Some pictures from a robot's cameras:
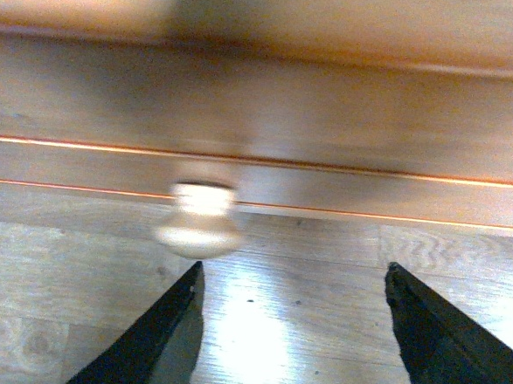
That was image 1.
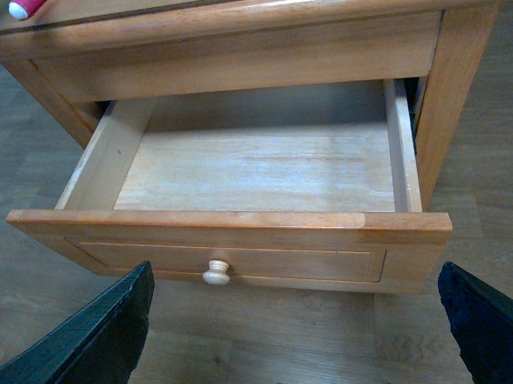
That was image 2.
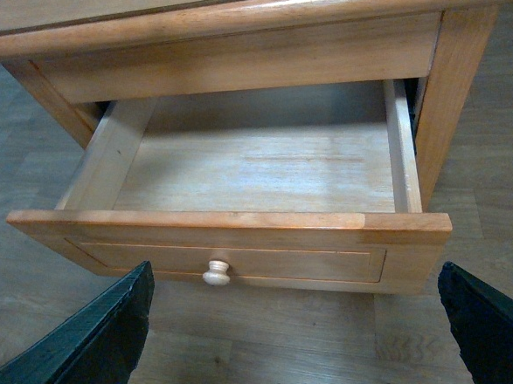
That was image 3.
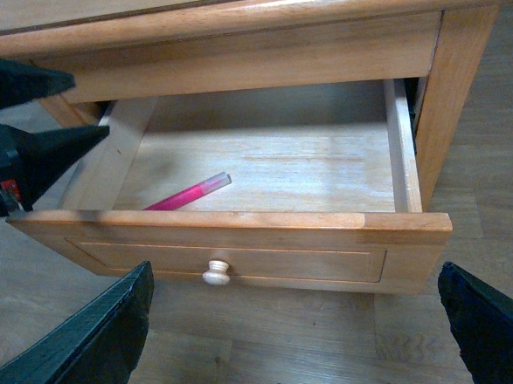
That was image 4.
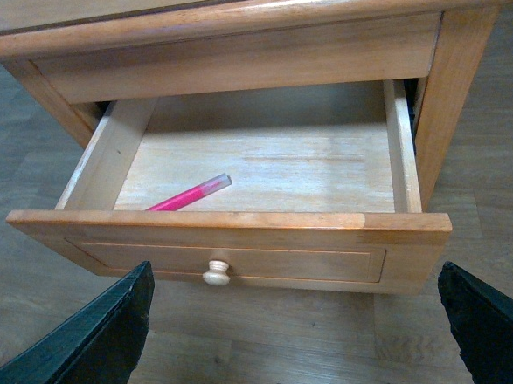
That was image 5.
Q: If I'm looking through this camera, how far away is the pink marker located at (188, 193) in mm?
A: 412 millimetres.
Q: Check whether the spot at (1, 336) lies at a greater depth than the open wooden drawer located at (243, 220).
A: Yes.
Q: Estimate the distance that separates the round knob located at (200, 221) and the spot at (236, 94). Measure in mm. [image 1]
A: 42 millimetres.
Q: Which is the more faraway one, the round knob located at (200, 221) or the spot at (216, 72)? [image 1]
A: The round knob located at (200, 221).
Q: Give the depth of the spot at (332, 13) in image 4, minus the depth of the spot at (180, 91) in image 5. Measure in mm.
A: -100 millimetres.
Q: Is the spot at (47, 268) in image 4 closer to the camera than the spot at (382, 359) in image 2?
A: No.
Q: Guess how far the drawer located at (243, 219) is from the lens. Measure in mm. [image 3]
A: 259 millimetres.
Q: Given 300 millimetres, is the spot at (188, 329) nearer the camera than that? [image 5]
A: No.
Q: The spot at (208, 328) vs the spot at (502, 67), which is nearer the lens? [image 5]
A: The spot at (208, 328).
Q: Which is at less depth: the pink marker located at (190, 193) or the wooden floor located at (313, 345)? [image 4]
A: The pink marker.
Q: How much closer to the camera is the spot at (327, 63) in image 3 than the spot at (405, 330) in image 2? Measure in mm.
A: 252 millimetres.
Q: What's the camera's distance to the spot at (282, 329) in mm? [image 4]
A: 602 millimetres.
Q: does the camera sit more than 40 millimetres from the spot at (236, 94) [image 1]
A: Yes.
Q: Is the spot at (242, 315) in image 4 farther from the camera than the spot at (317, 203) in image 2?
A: Yes.
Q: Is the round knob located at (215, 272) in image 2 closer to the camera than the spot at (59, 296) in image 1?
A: Yes.
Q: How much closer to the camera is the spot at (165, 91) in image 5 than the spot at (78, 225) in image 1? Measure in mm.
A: 78 millimetres.
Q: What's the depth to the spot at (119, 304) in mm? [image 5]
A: 79 millimetres.
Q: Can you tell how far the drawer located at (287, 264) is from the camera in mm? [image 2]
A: 302 millimetres.
